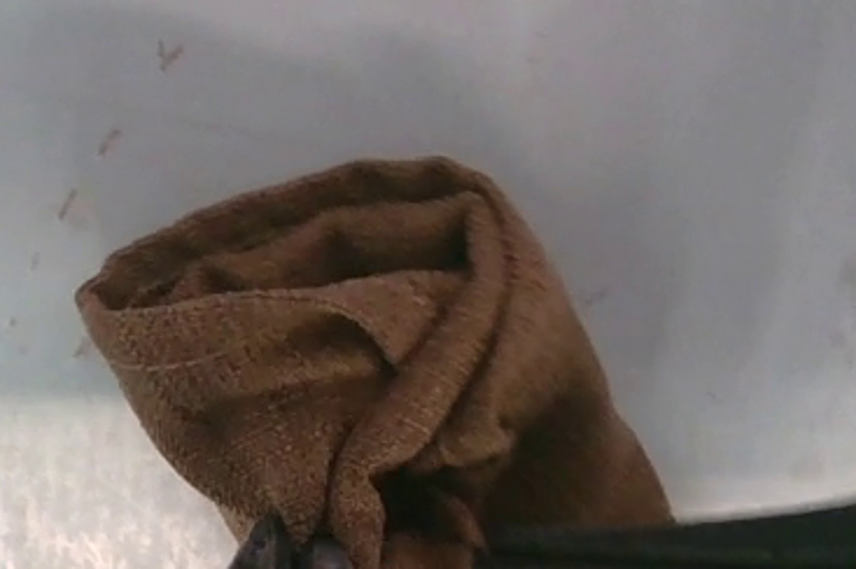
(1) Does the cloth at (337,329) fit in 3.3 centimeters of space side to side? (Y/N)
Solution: N
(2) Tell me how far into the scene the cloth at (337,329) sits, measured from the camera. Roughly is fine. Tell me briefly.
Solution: The z-distance from the camera to the cloth at (337,329) is 14 centimeters.
